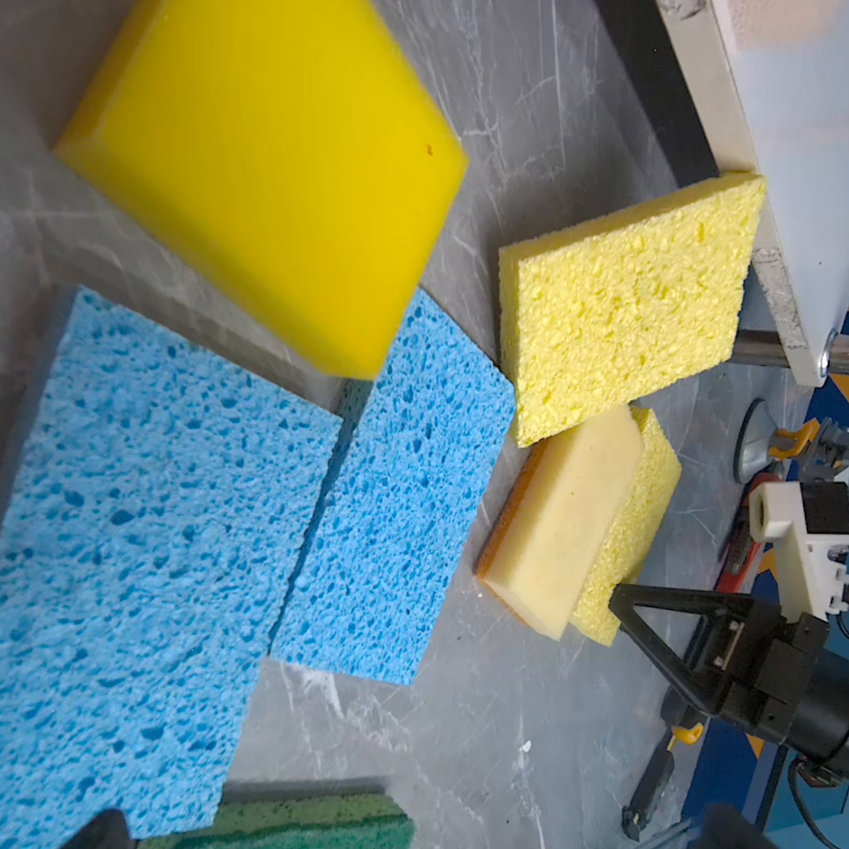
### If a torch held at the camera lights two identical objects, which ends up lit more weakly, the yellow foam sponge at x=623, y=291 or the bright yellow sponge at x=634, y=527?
The bright yellow sponge.

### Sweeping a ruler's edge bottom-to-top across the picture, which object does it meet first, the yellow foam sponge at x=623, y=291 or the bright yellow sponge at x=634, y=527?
The bright yellow sponge.

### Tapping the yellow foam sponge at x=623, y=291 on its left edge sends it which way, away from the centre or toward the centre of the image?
Away from the centre.

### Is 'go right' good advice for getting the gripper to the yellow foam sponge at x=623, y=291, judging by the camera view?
Yes.

